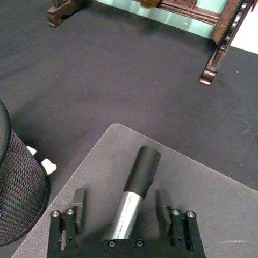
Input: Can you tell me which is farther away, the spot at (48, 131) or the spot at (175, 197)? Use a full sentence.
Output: Of the spot at (48, 131) and the spot at (175, 197), the one sitting further away is the spot at (48, 131).
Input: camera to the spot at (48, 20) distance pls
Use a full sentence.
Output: Looking through the camera, the spot at (48, 20) is about 33.8 centimeters away.
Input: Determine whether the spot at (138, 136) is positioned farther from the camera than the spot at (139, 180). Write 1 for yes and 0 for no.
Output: 1
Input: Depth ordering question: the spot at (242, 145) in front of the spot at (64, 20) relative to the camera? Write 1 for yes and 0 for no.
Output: 1
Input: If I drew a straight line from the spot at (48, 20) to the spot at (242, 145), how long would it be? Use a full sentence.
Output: From the spot at (48, 20) to the spot at (242, 145) it is 33.7 centimeters.
